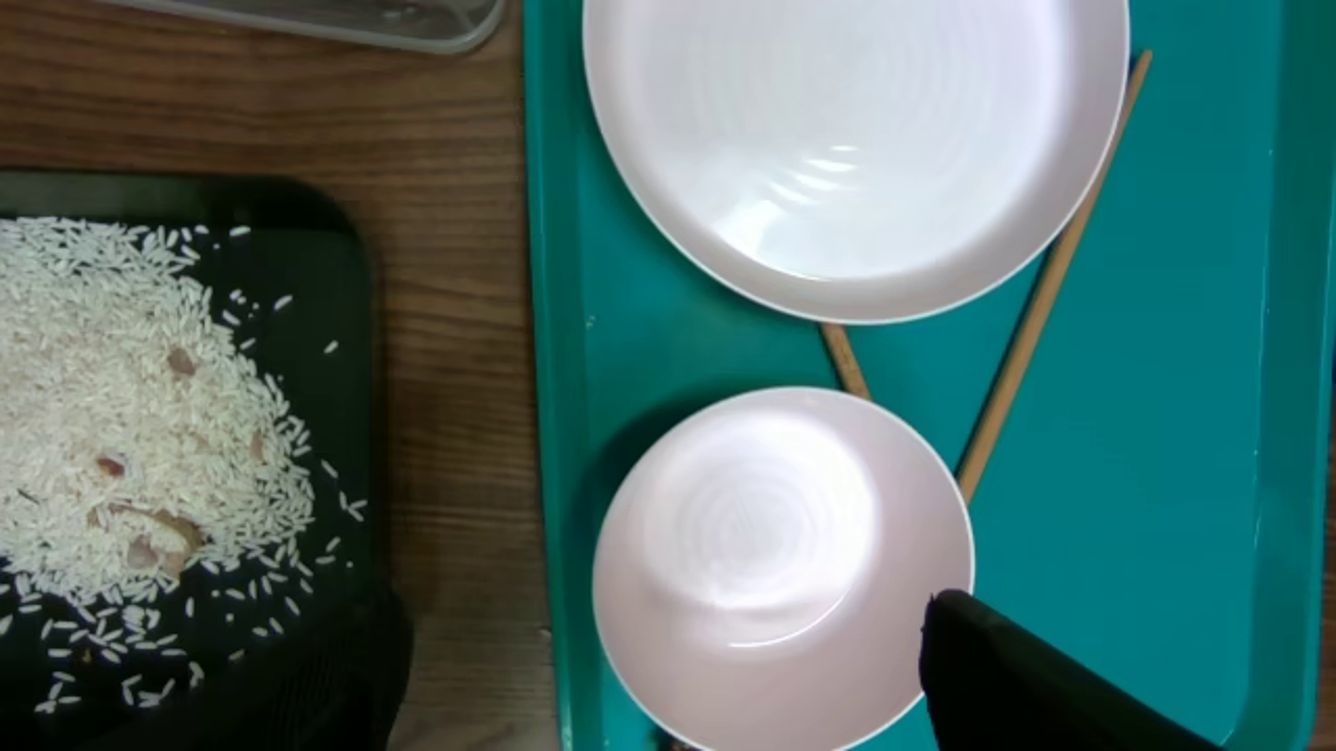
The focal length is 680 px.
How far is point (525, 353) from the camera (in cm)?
24.1
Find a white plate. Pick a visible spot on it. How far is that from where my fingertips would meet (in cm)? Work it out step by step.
Where the fingertips would meet: at (663, 616), depth ~ 9.5 cm
White plate: at (856, 138), depth ~ 24.2 cm
Ahead = object depth - fingertip depth = 24.2 - 9.5 = 14.7 cm
Right of the fingertips ~ 6.8 cm
Down from the fingertips ~ -11.9 cm
Total distance = sqrt(ahead**2 + right**2 + down**2) = sqrt(14.7**2 + 6.8**2 + (-11.9)**2) = 20.1 cm
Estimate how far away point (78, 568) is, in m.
0.225
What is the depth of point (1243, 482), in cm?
27.9
